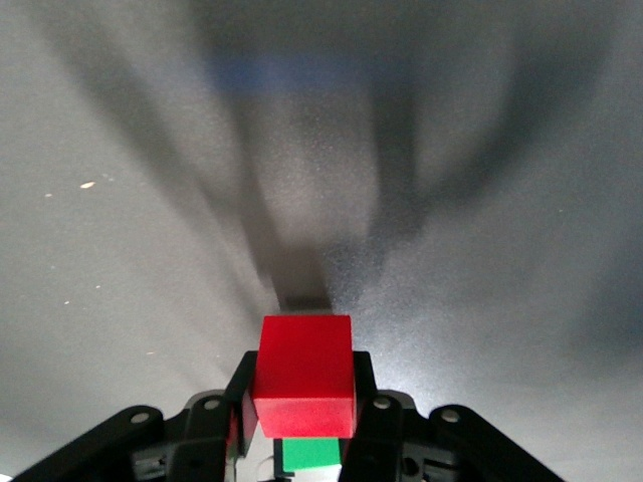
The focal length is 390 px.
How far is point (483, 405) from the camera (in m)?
0.274
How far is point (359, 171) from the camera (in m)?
0.123
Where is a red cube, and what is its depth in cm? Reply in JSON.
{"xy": [304, 376], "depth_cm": 13.1}
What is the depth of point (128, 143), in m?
0.113
